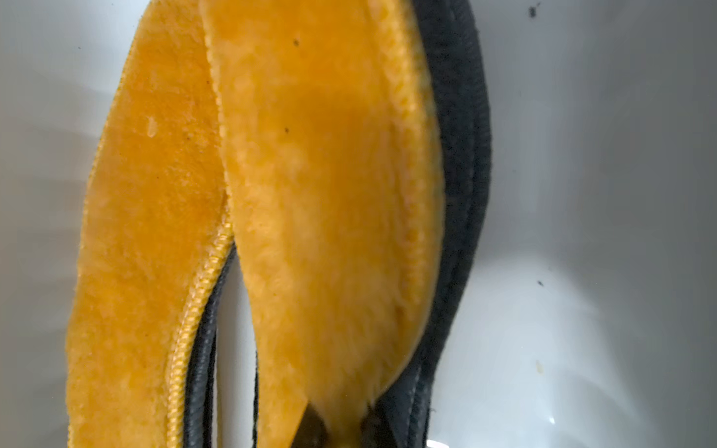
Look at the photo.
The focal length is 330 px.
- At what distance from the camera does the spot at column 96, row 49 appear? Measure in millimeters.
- 154 mm
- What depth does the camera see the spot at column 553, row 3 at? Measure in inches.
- 4.5 in
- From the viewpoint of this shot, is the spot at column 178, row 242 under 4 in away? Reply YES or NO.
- NO
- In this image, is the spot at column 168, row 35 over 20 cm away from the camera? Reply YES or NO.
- NO
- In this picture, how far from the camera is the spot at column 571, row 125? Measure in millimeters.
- 116 mm
